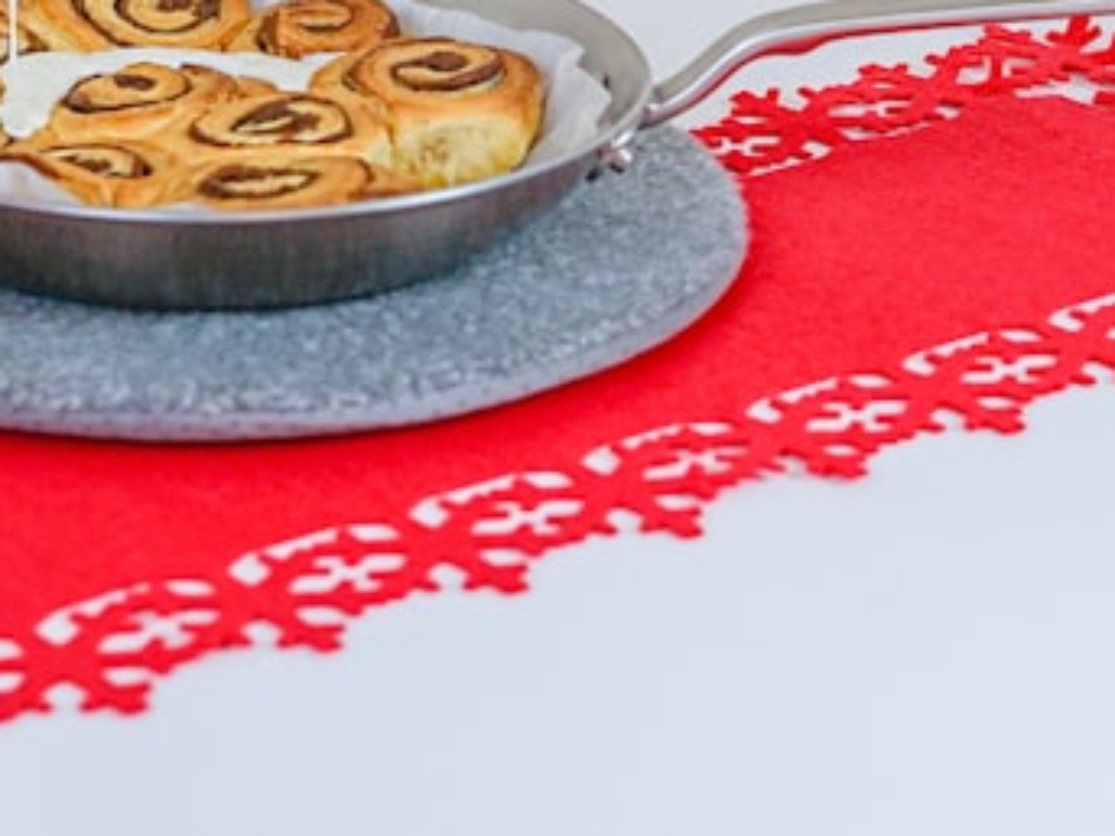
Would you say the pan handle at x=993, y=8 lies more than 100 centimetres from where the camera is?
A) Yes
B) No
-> A) Yes
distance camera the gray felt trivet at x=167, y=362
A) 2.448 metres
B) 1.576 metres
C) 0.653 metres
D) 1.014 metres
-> B) 1.576 metres
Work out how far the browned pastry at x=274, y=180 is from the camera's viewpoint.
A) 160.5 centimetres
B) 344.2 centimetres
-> A) 160.5 centimetres
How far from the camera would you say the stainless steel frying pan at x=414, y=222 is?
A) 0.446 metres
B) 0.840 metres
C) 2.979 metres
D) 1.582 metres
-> D) 1.582 metres
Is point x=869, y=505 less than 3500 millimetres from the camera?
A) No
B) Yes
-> B) Yes
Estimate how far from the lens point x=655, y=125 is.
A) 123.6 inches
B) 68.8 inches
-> B) 68.8 inches
